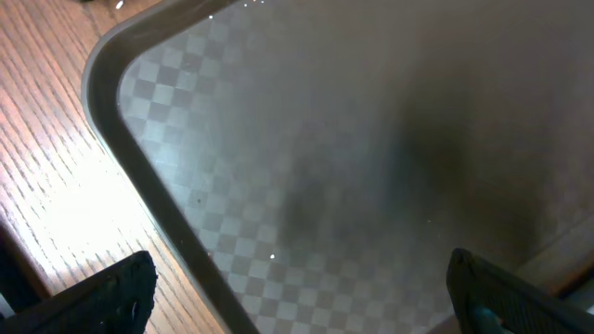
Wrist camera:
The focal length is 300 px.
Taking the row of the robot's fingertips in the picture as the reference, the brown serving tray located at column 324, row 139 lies above it.
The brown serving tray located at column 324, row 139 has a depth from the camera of 21 cm.
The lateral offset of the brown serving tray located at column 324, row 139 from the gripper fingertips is 2 cm right.
